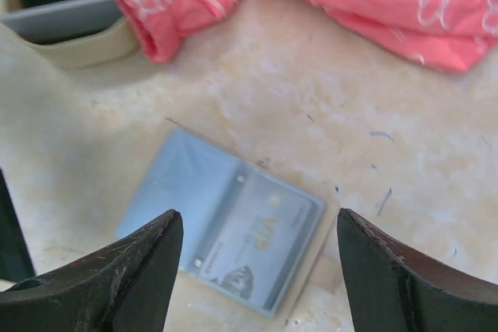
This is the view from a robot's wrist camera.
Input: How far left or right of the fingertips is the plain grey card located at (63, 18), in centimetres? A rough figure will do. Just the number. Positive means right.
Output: -15
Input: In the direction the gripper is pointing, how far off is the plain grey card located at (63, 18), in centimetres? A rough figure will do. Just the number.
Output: 17
